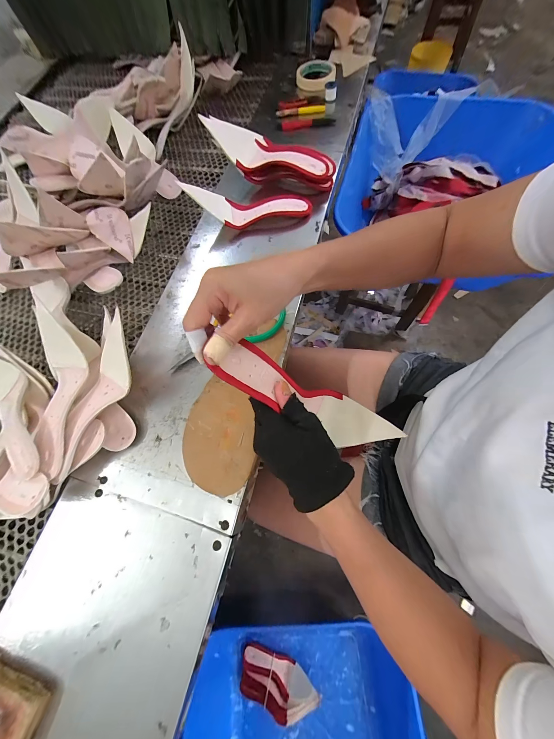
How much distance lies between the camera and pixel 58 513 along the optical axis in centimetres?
32.8

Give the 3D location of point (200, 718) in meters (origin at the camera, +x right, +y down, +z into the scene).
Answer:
(-0.214, 0.977, 0.689)

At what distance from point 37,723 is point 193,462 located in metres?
0.27

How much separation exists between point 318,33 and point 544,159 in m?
0.73

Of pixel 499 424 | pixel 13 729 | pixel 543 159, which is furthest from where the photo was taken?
pixel 543 159

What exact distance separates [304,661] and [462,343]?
4.337 ft

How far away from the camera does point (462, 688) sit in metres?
0.18

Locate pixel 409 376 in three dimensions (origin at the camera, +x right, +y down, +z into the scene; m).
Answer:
(0.238, 0.013, 0.441)

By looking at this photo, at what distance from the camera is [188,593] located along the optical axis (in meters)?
0.28

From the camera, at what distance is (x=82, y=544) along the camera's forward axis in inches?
11.99

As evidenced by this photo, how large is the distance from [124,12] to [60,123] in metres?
0.31

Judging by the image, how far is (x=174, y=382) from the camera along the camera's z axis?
36.6 cm

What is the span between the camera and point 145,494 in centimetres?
31.8

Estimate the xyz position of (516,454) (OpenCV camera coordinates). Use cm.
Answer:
(16.8, 6.0, 17.2)

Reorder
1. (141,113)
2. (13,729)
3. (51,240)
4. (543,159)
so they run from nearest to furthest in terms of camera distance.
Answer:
(13,729) < (51,240) < (141,113) < (543,159)

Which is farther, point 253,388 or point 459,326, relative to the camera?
point 459,326

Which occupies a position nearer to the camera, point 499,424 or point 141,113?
point 499,424

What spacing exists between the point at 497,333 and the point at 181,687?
1408 millimetres

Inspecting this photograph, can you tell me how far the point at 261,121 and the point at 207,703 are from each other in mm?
1553

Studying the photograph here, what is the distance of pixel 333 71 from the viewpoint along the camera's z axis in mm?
574

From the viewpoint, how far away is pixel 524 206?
19.0 centimetres

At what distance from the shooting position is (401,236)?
0.26m

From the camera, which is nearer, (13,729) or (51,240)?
(13,729)
